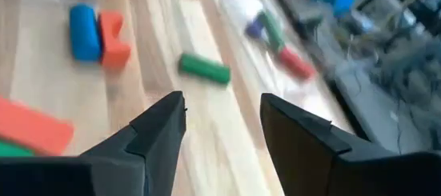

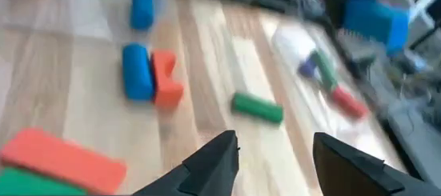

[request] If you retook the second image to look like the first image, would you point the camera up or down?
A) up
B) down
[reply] B
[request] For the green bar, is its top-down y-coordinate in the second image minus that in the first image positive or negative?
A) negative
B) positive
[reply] B
